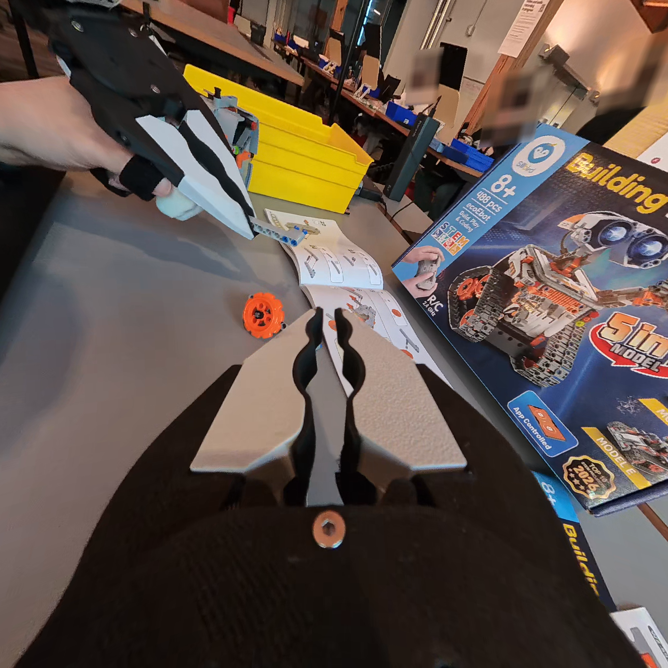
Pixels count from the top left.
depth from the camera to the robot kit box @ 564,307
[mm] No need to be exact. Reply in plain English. 257 mm or so.
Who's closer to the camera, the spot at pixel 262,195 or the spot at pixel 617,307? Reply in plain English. The spot at pixel 617,307.
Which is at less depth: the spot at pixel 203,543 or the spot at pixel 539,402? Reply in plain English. The spot at pixel 203,543, I think.
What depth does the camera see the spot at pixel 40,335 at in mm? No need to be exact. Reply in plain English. Somewhere near 188 mm.
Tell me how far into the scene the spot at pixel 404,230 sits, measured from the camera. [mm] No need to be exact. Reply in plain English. That's 594 mm.
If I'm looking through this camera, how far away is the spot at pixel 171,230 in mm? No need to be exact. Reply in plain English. About 315 mm from the camera.
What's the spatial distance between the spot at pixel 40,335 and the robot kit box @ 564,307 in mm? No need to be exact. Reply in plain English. Estimated: 415 mm.
